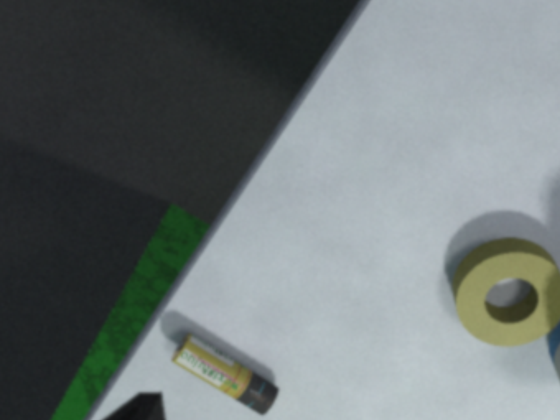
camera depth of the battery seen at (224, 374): 45 cm
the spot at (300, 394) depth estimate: 48 cm
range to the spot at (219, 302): 45 cm
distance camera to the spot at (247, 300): 45 cm
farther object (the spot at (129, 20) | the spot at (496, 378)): The spot at (129, 20)
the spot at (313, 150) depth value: 40 cm
